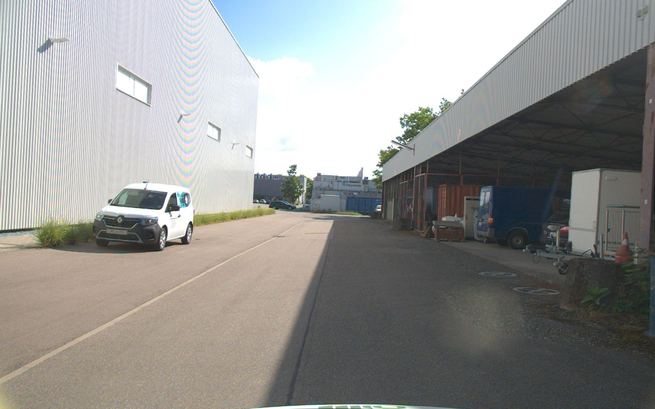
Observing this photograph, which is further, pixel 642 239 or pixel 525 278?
pixel 525 278

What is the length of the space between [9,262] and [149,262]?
2824 mm

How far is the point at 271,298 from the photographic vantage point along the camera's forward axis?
8.93 meters

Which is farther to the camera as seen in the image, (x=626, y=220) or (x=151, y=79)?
(x=151, y=79)

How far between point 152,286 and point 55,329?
321 cm

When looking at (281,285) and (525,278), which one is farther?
(525,278)

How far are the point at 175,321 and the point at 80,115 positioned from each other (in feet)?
51.3

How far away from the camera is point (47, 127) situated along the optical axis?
18.0m

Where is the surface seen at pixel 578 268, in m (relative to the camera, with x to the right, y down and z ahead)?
(3.66, 0.96, 8.20)

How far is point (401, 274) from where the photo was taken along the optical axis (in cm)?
1227

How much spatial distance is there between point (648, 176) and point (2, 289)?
10.0 metres

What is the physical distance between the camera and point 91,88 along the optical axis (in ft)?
68.9

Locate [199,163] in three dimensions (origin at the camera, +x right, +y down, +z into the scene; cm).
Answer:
(-907, -248, 3739)

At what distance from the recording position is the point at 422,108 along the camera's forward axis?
70.8 metres

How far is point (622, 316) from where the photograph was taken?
24.8 ft

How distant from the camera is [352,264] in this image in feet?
45.8

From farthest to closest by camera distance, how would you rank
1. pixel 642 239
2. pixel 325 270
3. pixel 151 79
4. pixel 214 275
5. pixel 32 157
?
pixel 151 79, pixel 32 157, pixel 325 270, pixel 214 275, pixel 642 239

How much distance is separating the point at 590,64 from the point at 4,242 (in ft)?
47.9

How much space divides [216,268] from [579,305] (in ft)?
26.1

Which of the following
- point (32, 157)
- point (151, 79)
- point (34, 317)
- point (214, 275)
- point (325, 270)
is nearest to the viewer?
point (34, 317)

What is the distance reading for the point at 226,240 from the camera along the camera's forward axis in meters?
21.1

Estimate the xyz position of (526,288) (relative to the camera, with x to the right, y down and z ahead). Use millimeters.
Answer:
(3686, 1585, 10461)

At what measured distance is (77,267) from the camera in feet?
37.5
